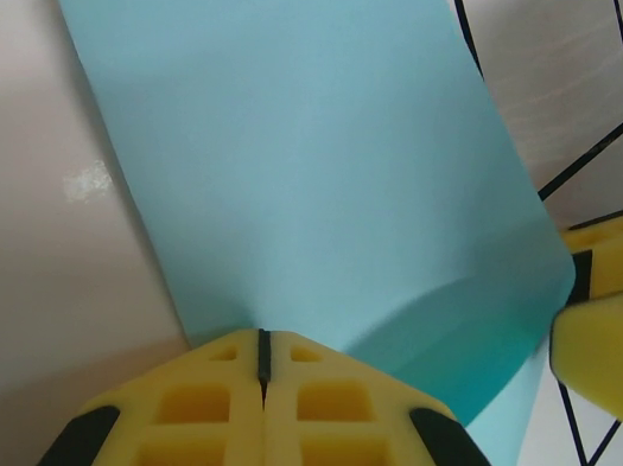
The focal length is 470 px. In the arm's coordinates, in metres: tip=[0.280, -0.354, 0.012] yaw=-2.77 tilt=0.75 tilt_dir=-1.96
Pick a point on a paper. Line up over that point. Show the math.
Paper: pixel (332, 190)
Spot straight below the gripper: (254, 350)
Offset right in the picture ≈ 0.021 m
Offset up in the picture ≈ 0.034 m
Picture right, in the arm's axes = (cos(yaw), sin(yaw)) = (cos(-2.77), sin(-2.77)) = (-0.932, -0.363)
Picture up, in the arm's axes = (-sin(yaw), cos(yaw)) = (0.363, -0.932)
Move = offset right × picture right + offset up × picture up = 0.021 × (-0.932, -0.363) + 0.034 × (0.363, -0.932) = (-0.007, -0.039) m
Goal = tip + move = (0.280, -0.354) + (-0.007, -0.039) = (0.273, -0.393) m
Length of the move = √((-0.007)² + (-0.039)²) = 0.040 m
Lined up already (within 0.02 m)? 0.040 ≥ 0.02, so no
